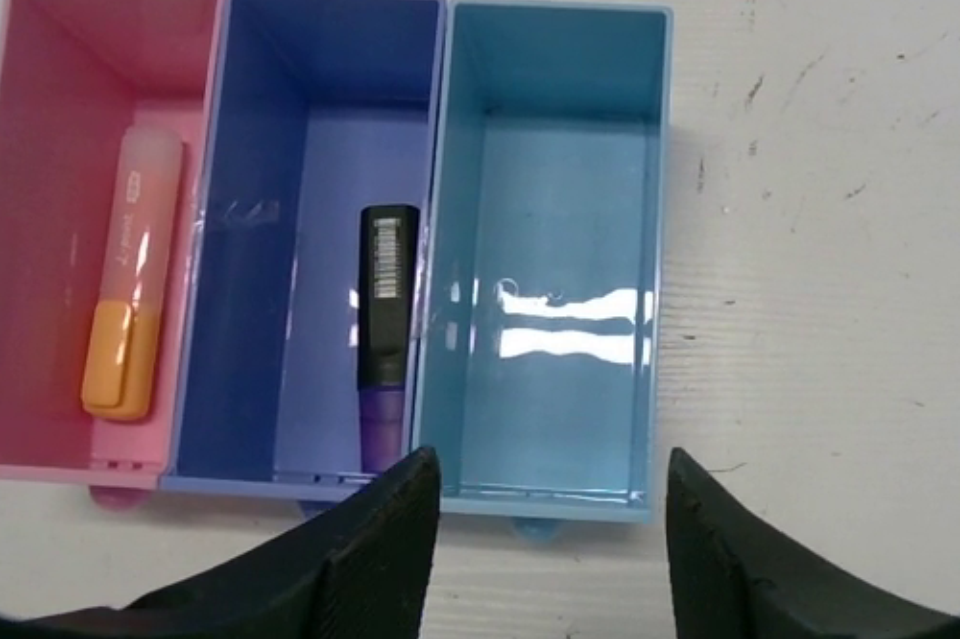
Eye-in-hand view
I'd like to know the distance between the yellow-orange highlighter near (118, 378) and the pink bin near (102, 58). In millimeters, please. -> About 126 millimeters.
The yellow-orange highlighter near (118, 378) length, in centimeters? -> About 11.8 centimeters.
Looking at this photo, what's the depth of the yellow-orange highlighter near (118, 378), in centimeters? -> About 28.3 centimeters.
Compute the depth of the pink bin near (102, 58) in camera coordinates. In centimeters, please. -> About 29.0 centimeters.
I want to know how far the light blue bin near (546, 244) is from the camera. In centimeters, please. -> About 30.5 centimeters.
